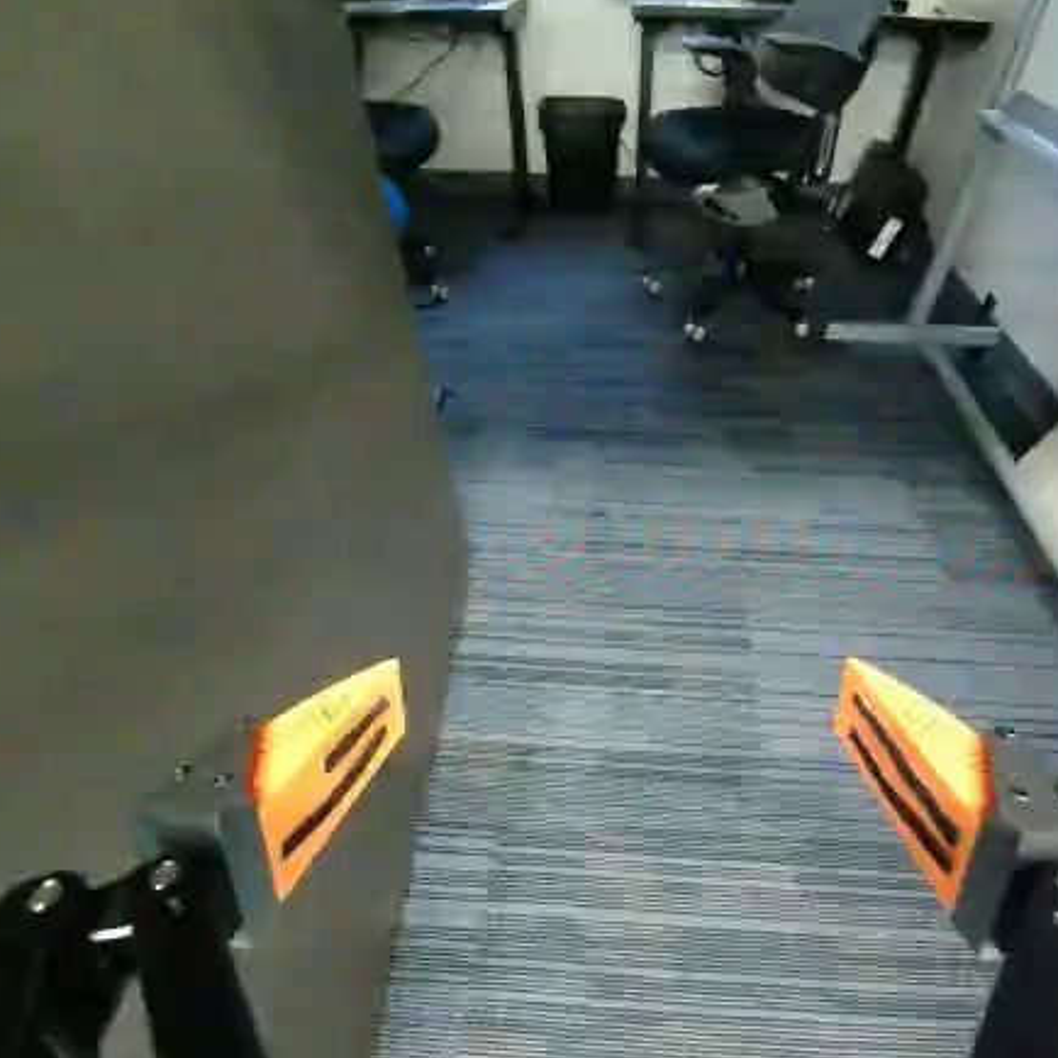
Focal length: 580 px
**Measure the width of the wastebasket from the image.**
Roughly 1.0 feet

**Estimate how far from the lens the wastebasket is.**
Roughly 7.9 feet

